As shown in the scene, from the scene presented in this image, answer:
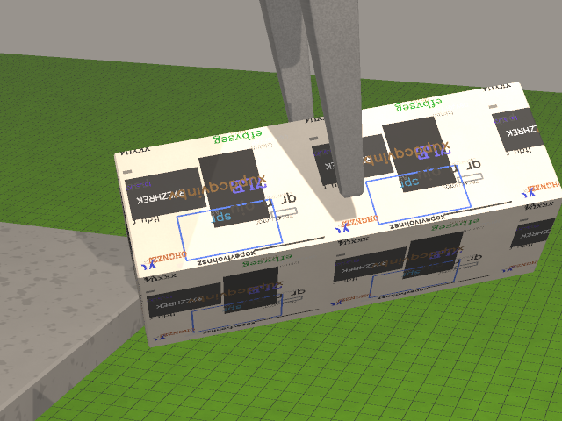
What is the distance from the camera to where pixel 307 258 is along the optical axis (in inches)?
23.97

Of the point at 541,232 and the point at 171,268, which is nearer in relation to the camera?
the point at 171,268

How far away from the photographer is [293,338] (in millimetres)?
2828

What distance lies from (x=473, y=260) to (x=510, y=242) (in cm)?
2.1

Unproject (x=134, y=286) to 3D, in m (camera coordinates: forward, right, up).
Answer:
(0.995, -0.112, -0.058)

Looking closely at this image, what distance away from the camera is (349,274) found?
63.3cm

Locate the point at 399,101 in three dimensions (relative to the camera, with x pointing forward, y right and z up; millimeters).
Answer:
(4970, 453, 419)

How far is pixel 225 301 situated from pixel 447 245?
4.38 inches

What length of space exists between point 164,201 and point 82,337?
0.319 m

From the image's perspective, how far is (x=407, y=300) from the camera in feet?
9.956

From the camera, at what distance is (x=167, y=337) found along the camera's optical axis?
2.125 ft

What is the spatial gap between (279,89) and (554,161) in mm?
1378

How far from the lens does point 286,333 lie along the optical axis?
2851 millimetres

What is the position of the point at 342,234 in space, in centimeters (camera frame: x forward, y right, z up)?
(60.2, 2.9, -1.1)

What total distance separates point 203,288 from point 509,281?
2.606 metres

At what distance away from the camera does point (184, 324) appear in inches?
25.20

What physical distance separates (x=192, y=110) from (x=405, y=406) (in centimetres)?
251.6

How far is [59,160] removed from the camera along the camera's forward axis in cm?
418.4

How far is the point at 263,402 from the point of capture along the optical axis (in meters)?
2.533
